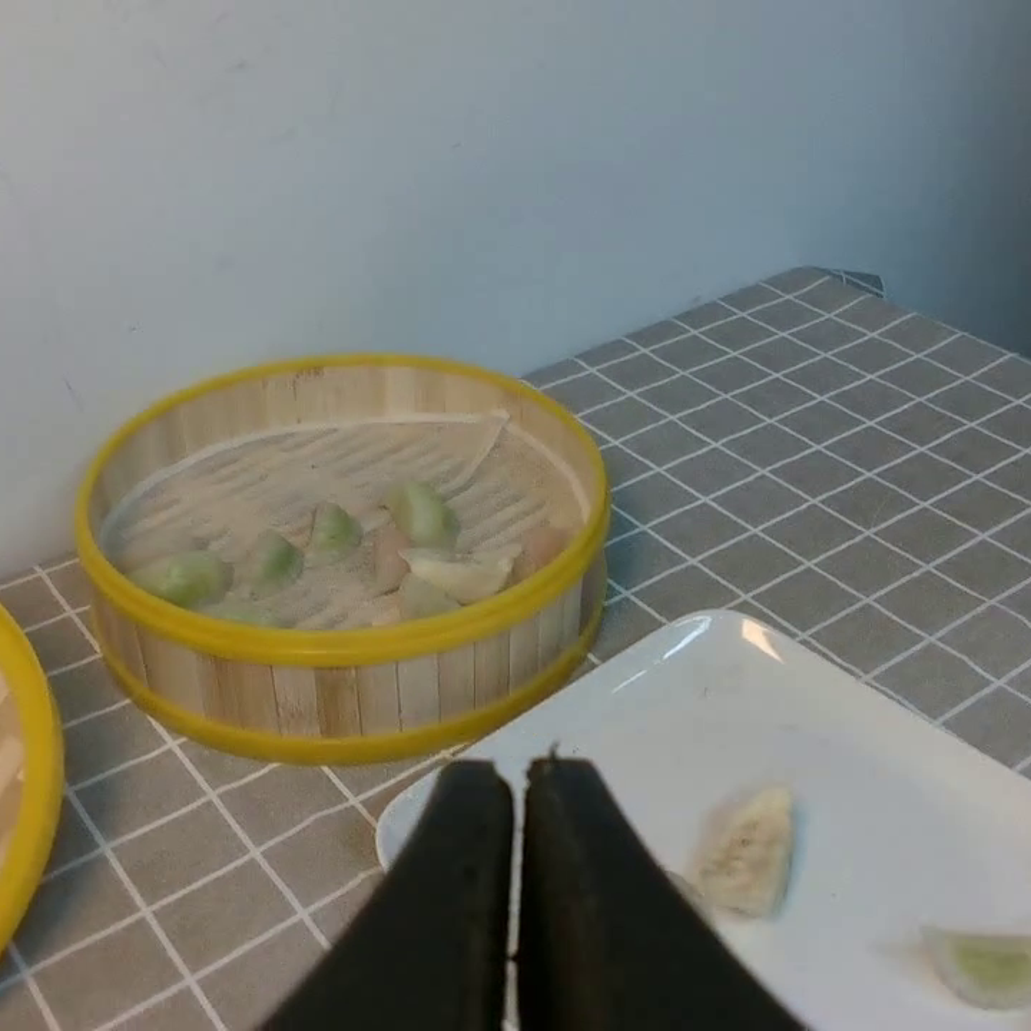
Planning a pinch grasp: is the basket at (x=344, y=692) narrower than the 10 centimeters finger gap? Yes or no?
Answer:
No.
Guess how far the basket at (x=344, y=692) is from the lens. [cm] A rough figure will do.
Answer:
54
